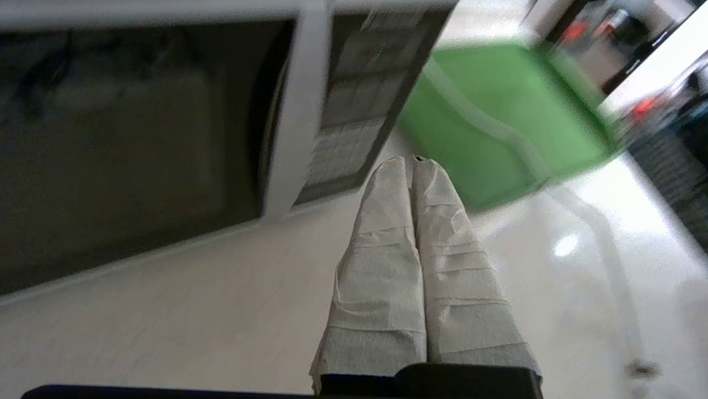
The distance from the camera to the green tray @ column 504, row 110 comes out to 62.5 cm.
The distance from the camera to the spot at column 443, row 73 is 63.1 cm.
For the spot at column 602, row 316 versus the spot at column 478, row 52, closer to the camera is the spot at column 602, row 316.
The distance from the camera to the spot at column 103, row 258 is 32.1 cm.
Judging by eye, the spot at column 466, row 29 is 70.0 cm from the camera.
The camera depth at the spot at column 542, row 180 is 57.2 cm.
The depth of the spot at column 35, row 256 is 28.1 cm.
